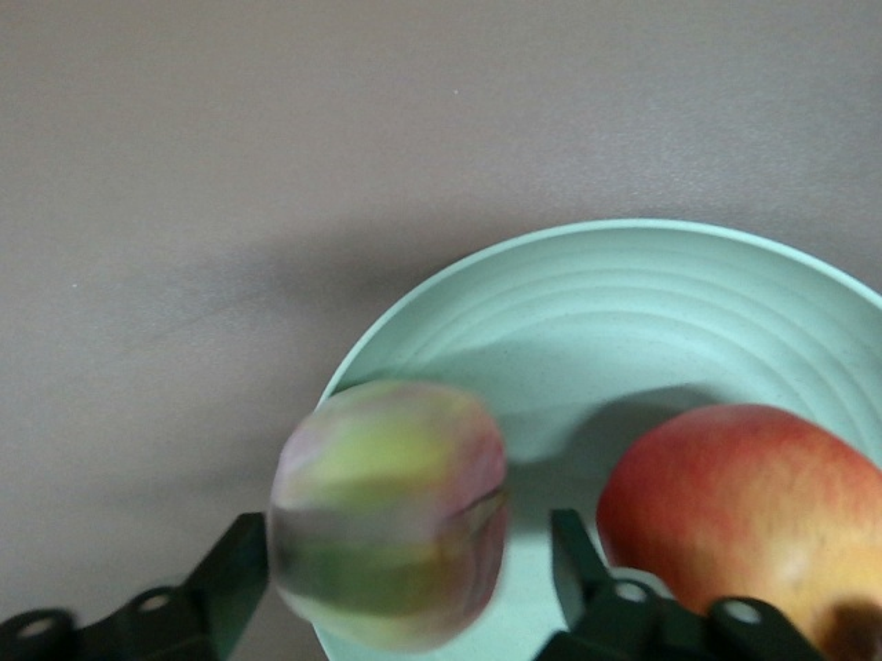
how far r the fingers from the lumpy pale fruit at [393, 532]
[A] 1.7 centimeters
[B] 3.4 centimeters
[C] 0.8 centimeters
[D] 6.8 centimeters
B
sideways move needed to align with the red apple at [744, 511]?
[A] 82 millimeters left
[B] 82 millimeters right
B
